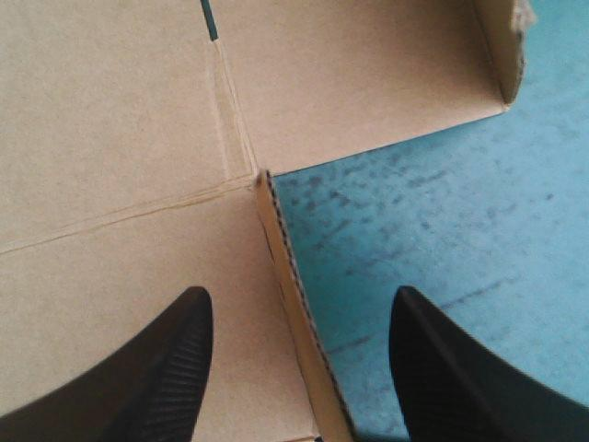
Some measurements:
vertical error from the tool axis to the box at x=142, y=126, wrist view = 0.035 meters up.
fingertips to the box at x=142, y=126 along approach axis = 0.084 meters.
the box at x=142, y=126 left-right relation to gripper = Left.
